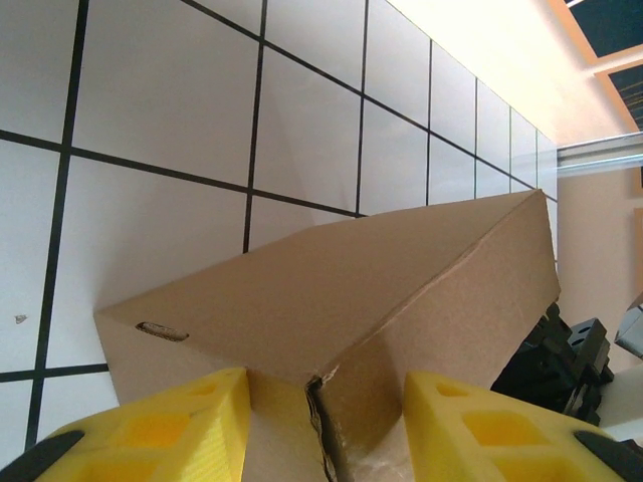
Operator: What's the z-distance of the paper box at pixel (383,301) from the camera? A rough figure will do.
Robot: Approximately 11 cm.
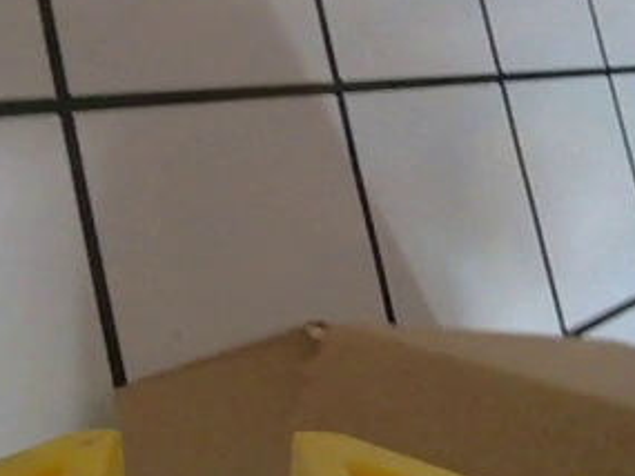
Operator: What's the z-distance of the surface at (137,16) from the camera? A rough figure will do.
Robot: Approximately 21 cm.
